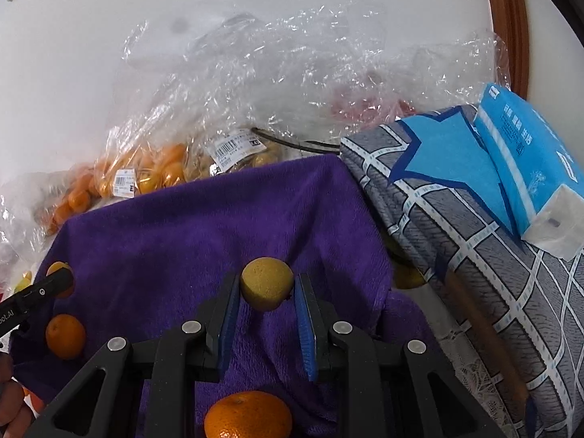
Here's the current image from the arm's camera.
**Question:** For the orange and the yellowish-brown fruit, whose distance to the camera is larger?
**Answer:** yellowish-brown fruit

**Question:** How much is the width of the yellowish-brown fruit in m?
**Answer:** 0.027

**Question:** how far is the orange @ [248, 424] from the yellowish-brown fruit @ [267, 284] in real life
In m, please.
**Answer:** 0.066

